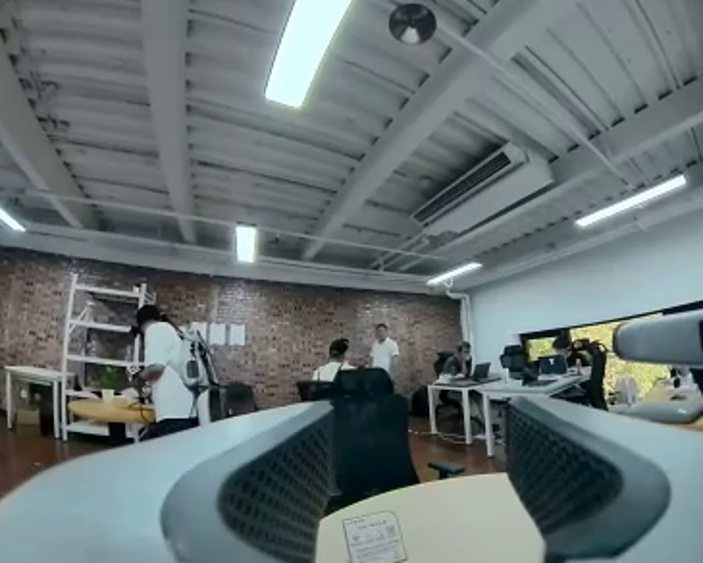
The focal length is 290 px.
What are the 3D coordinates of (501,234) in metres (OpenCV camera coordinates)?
(2.306, -0.719, 4.059)

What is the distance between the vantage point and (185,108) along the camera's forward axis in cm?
194.3

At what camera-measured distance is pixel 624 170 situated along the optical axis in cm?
218.7

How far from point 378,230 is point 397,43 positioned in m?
2.763

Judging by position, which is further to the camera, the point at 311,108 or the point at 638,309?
the point at 638,309

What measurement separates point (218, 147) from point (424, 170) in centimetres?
193.1

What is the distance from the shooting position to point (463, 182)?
237.3cm

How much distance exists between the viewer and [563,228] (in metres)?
3.479

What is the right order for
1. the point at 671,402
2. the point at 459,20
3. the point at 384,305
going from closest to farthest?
the point at 671,402 < the point at 459,20 < the point at 384,305

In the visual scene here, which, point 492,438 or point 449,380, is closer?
point 492,438

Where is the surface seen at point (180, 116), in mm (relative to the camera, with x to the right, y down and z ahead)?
(-1343, -1192, 1925)

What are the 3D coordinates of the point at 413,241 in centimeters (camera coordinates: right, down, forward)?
(81.1, -52.3, 378.4)

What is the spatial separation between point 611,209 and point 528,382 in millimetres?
1912

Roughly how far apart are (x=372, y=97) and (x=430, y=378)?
4757mm

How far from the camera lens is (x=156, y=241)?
140.09 inches

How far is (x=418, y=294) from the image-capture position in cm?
550.8

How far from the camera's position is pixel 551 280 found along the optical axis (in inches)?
155.24

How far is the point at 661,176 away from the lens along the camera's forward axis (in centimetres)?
212.0

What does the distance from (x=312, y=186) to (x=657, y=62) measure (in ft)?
10.738

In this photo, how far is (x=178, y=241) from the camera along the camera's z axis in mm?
4101

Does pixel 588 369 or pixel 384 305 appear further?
pixel 384 305

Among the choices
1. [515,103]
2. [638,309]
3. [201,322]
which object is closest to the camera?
[515,103]

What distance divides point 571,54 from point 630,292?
3256 mm
